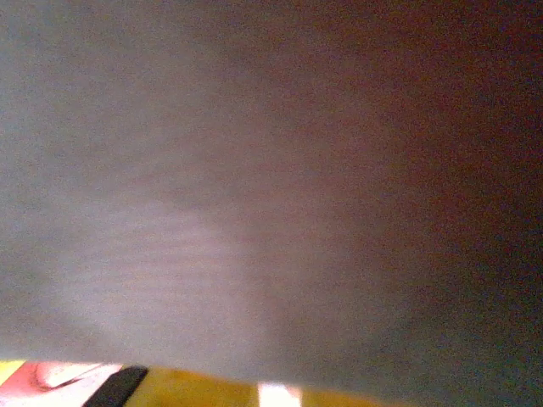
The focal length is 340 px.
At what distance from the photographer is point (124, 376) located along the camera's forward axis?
0.061m

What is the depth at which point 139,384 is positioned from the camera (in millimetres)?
59
